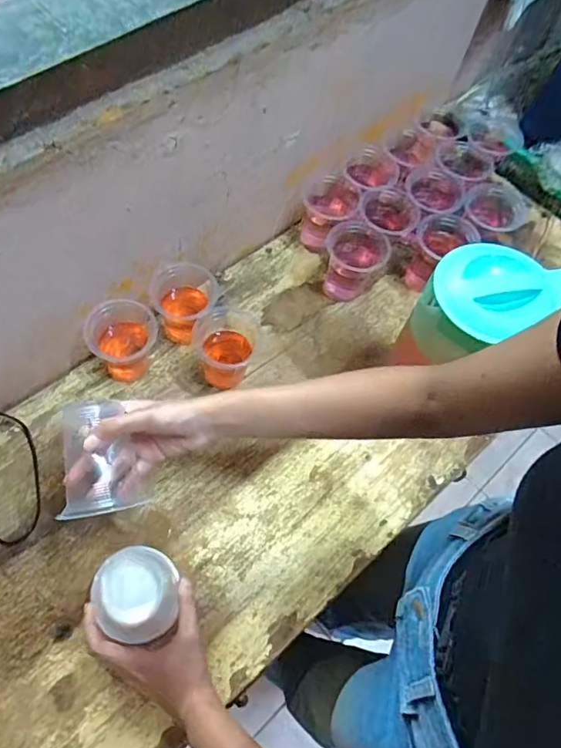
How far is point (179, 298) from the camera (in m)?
0.648
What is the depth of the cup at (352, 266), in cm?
73.6
